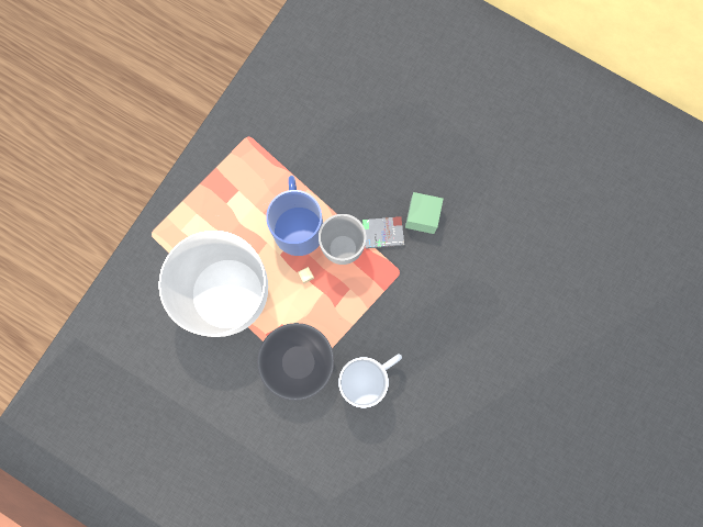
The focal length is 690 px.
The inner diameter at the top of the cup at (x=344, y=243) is 69 millimetres.
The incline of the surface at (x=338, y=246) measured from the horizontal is 1 deg.
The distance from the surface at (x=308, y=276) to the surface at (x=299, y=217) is 107 millimetres.
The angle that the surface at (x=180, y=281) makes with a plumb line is 11 deg.
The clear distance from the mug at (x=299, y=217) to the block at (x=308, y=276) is 24 millimetres.
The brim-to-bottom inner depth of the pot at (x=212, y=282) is 133 millimetres.
